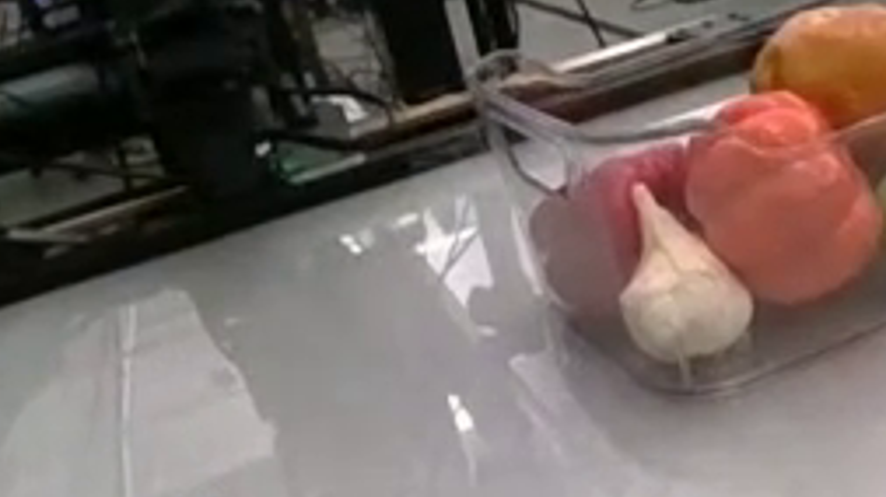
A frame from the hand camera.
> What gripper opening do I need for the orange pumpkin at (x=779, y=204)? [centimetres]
Approximately 6 cm.
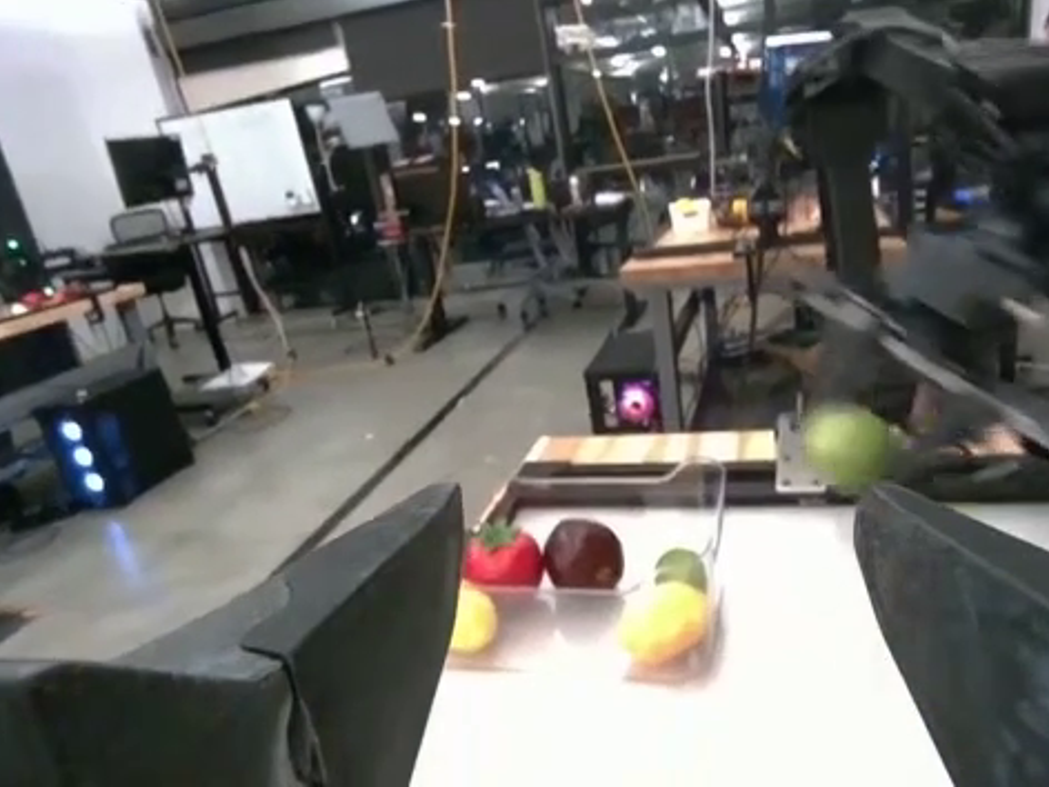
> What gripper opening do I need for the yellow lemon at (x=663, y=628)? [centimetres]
Approximately 7 cm.
